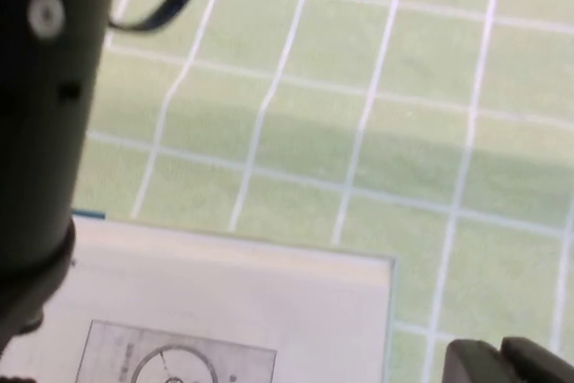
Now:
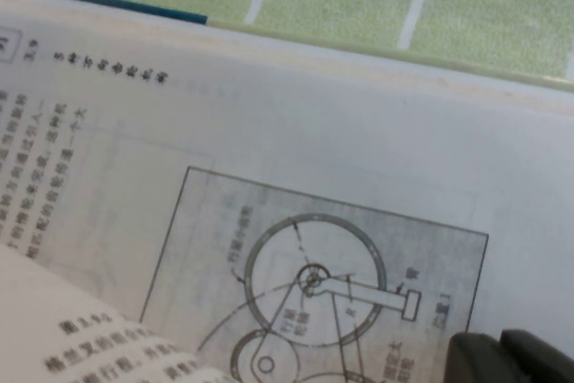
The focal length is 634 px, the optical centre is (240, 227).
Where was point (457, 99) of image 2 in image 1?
[260, 264]
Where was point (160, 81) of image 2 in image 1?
[73, 265]
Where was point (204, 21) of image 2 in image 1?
[104, 217]
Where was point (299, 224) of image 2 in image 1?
[164, 352]
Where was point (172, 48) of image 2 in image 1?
[80, 239]
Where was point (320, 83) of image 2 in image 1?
[175, 259]
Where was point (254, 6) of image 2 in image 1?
[137, 205]
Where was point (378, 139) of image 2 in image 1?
[211, 294]
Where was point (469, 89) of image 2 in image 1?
[269, 256]
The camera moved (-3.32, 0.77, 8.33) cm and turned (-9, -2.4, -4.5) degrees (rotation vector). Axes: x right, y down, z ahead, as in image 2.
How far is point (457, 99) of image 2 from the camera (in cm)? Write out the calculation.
In image 1: (260, 264)
Lens distortion: small
Corrected for the turn = (260, 264) rotated by (9, 2.4, 4.5) degrees = (288, 167)
Parallax in x = 288 - 457 = -169 px
Pixels from centre = 288 - 240 = 48 px
Depth = (focal length * move right - pixels from centre * move ahead) / parallax = (634 * (-3.32) - 48 * 8.33) / (-169) = (-2104.88 - 399.84) / (-169) = -2504.72 / (-169) = 14.8 cm
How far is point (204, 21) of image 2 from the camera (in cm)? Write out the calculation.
In image 1: (104, 217)
Lens distortion: small
Corrected for the turn = (104, 217) rotated by (9, 2.4, 4.5) degrees = (135, 107)
Parallax in y = 107 - 21 = 86 px
Pixels from centre = 107 - 227 = -120 px
Depth = (focal length * move down - pixels from centre * move ahead) / parallax = (634 * 0.77 - (-120) * 8.33) / 86 = (488.18 - (-999.6)) / 86 = 1487.78 / 86 = 17.3 cm
